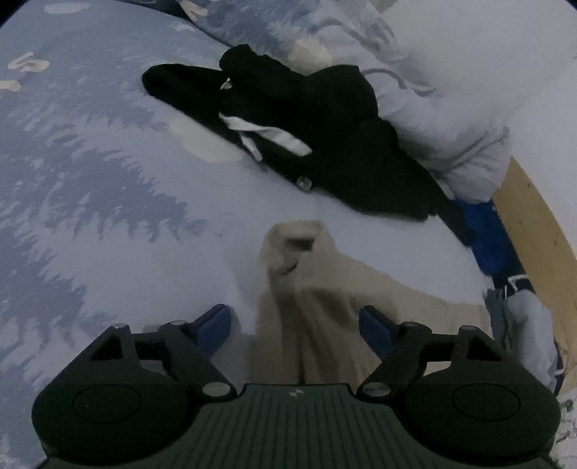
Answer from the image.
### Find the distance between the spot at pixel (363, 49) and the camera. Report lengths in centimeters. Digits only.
44.7

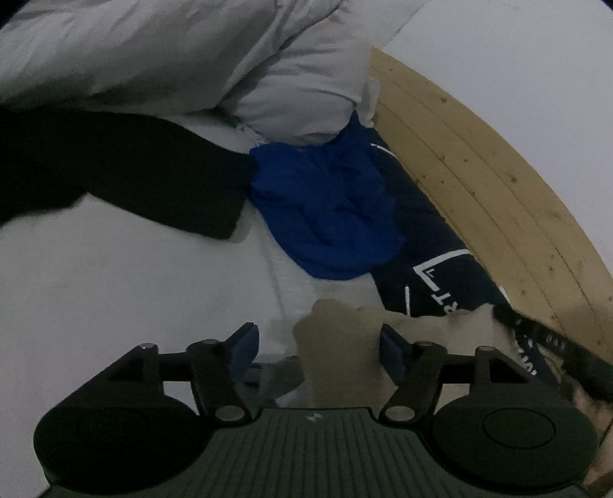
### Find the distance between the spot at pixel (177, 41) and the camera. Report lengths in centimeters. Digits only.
28.5

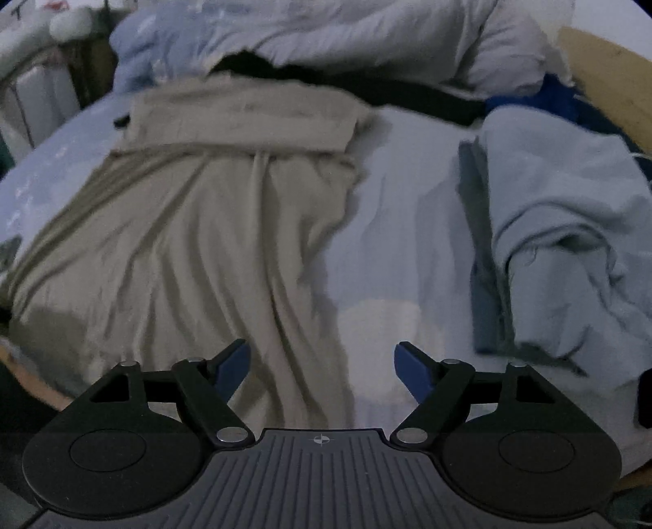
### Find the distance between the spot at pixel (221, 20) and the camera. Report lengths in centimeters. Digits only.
66.3

